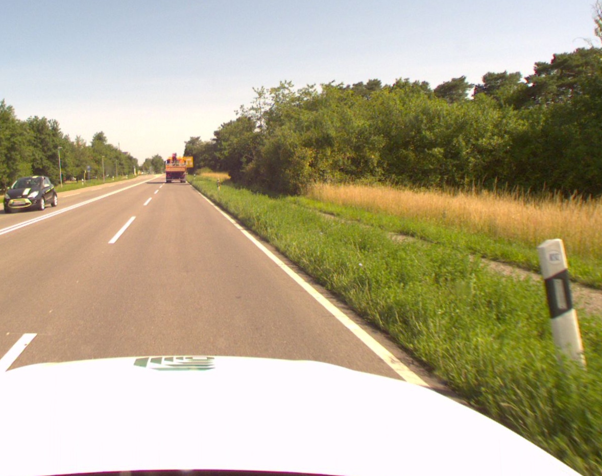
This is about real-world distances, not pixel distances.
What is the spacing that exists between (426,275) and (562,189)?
19.1 metres

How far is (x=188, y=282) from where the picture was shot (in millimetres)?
6785

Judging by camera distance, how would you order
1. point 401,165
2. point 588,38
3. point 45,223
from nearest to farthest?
point 45,223
point 401,165
point 588,38

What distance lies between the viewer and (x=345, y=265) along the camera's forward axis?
23.0 ft

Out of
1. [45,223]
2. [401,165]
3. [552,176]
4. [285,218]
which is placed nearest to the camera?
[285,218]

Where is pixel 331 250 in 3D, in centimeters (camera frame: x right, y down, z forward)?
(34, 16, 773)

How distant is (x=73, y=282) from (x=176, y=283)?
142cm

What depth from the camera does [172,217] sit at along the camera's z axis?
51.5ft

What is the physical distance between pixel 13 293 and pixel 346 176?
802 inches

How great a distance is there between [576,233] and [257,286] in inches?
227

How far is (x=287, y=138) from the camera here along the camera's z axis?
29.3m

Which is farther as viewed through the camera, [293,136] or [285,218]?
[293,136]

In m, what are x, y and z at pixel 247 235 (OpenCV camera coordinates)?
(-1.32, -0.06, 11.63)

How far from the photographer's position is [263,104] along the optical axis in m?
52.8

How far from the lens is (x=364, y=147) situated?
25630 millimetres

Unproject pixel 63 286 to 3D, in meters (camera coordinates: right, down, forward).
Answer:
(-3.13, 0.68, 6.11)

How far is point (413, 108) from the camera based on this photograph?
27313mm

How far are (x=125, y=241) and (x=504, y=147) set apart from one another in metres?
17.5

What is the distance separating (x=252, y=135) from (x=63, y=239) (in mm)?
40321

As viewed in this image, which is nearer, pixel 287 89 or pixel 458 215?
pixel 458 215

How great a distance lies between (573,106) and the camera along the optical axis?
24598mm

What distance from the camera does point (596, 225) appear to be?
30.5 ft

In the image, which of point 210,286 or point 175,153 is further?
point 175,153
